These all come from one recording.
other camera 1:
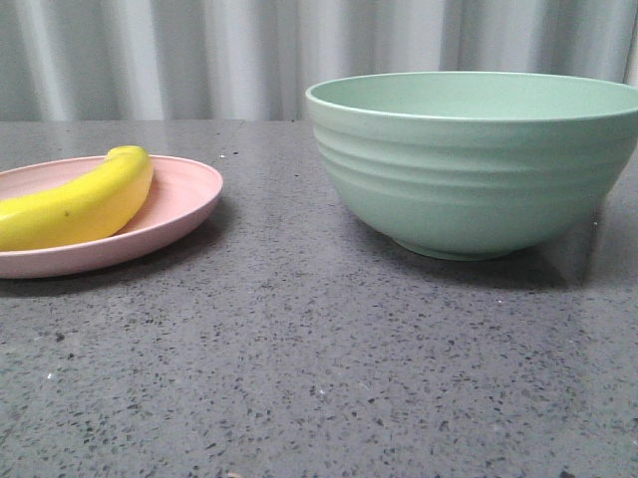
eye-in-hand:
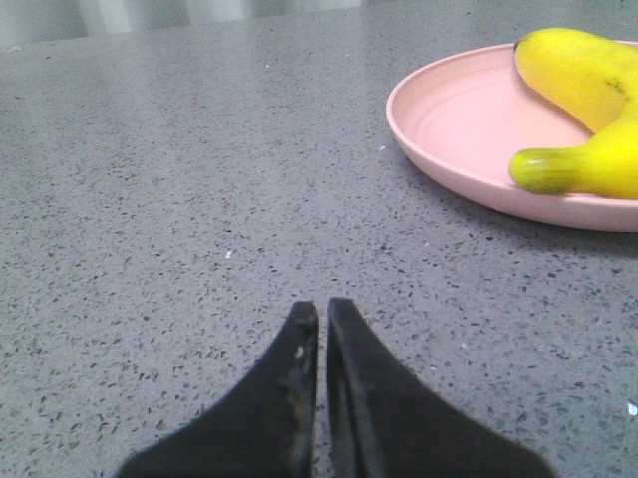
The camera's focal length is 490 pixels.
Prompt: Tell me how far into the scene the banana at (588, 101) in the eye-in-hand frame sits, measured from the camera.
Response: About 254 mm.

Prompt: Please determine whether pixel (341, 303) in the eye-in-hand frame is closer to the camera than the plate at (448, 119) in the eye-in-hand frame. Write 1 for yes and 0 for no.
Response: 1

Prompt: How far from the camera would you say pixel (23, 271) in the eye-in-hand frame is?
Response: Looks like 224 mm.

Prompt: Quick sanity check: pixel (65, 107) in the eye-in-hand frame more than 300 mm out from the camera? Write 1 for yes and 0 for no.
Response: 1

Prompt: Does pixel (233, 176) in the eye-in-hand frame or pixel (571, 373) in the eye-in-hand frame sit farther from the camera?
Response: I think pixel (233, 176) in the eye-in-hand frame.

